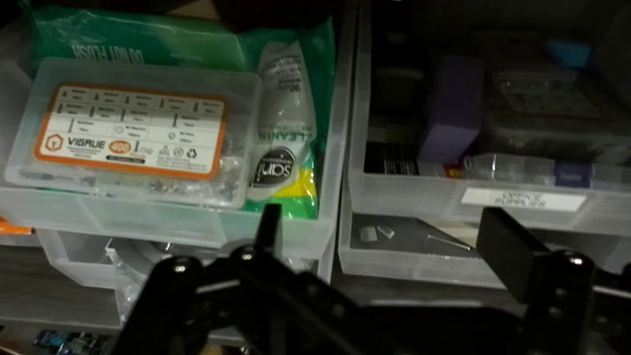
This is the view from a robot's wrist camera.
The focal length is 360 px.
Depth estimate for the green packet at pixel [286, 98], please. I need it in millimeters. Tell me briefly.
278 mm or so.
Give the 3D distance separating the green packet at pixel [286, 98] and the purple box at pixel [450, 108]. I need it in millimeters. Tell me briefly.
Looks like 149 mm.
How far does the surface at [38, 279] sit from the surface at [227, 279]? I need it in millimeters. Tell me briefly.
Estimated: 435 mm.
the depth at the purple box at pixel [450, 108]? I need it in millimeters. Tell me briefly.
Estimated at 322 mm.
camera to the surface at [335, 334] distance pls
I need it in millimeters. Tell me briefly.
Estimated at 76 mm.
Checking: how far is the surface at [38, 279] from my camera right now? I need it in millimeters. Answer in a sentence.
It's 418 mm away.
